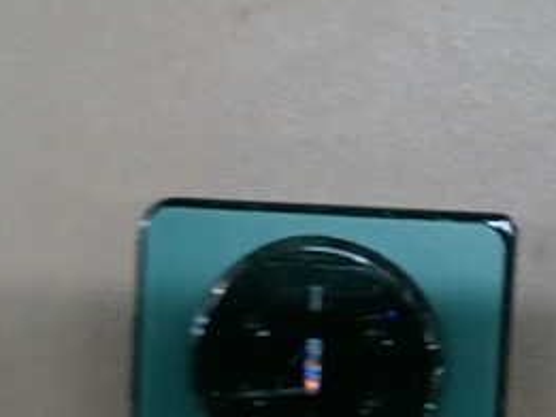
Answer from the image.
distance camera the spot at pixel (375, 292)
148 mm
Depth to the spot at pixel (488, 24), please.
158 mm
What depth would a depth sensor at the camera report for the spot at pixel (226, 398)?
152 mm
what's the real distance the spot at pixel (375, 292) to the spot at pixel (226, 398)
34 mm
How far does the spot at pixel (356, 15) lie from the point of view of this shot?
162 mm
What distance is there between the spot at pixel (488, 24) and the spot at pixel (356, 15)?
26 mm
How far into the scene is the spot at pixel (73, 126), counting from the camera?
171 mm
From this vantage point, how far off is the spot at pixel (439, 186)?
161 mm
